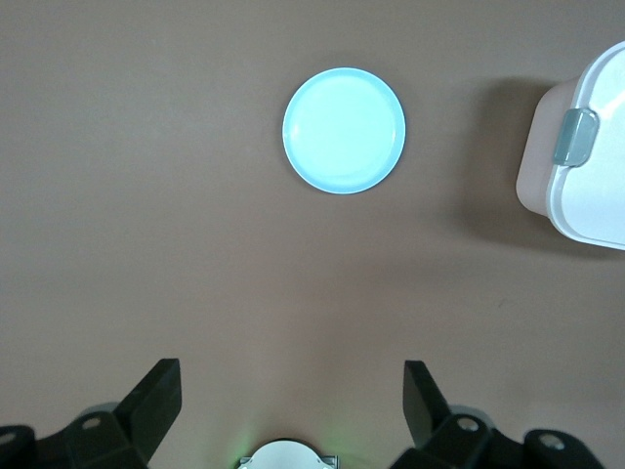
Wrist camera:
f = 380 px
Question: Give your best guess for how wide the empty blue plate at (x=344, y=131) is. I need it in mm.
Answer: 187 millimetres

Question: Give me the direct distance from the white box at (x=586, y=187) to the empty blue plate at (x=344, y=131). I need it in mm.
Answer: 329 millimetres

